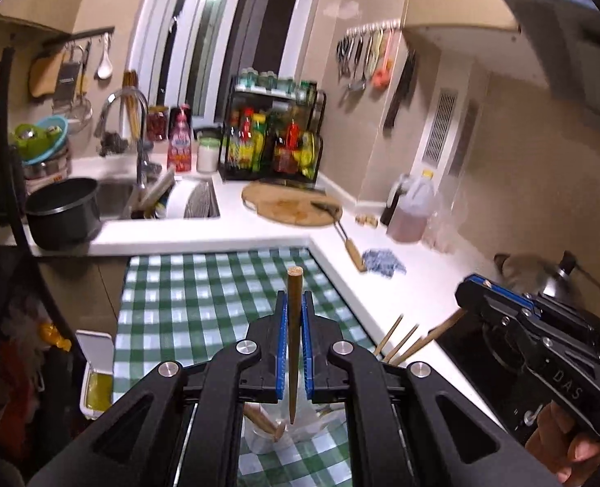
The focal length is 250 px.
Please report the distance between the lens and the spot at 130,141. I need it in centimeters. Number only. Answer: 73.6
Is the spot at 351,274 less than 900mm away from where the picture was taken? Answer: Yes.
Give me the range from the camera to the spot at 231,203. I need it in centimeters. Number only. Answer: 78.1
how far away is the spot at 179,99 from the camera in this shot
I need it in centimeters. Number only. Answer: 90.1
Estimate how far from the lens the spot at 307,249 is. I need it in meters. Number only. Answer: 0.728
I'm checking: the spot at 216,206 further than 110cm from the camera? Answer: No.
